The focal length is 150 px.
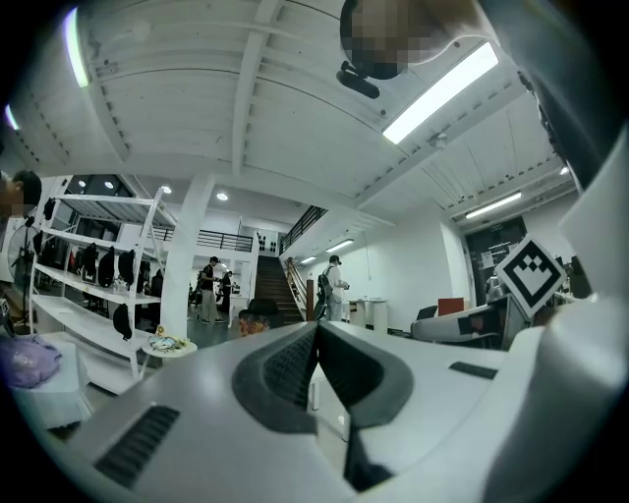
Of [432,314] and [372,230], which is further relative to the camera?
[372,230]

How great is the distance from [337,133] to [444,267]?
8.780 feet

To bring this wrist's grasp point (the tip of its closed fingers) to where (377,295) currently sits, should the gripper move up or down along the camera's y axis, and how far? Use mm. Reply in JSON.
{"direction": "down", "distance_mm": 1002}

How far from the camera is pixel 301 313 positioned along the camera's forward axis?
393.3 centimetres

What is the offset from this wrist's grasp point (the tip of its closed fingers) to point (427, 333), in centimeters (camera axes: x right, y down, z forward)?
(11.9, 4.0, 2.4)

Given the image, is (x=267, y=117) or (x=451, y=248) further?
(x=451, y=248)

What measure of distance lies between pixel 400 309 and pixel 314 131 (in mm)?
3428

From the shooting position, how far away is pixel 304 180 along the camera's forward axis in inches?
84.25

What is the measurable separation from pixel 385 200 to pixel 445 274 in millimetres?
1730

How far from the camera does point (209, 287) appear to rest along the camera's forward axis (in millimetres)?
3159

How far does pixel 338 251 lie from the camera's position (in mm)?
4944

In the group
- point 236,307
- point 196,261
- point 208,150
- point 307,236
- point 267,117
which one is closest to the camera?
point 267,117

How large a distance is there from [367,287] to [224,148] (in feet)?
13.102

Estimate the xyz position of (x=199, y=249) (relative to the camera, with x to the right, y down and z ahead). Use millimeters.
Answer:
(-4791, -109, 5151)

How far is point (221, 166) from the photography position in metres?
1.619

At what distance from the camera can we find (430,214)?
241.2 centimetres

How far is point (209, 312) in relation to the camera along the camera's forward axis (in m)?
3.106

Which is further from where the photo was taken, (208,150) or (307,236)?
(307,236)

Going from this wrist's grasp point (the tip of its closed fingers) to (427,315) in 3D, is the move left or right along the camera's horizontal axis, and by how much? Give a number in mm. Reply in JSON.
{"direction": "right", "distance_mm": 1462}

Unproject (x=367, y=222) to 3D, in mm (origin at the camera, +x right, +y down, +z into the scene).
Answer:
(1225, -706, 3442)

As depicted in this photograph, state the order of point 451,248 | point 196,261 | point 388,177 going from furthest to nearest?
point 196,261, point 451,248, point 388,177

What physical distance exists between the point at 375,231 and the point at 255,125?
11.033 feet

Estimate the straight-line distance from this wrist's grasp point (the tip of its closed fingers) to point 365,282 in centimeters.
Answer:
395.3

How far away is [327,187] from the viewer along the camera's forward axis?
7.528 feet

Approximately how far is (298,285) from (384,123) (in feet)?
14.597

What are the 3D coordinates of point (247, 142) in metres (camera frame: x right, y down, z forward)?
(-0.827, -1.305, 1.448)

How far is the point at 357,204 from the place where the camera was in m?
2.513
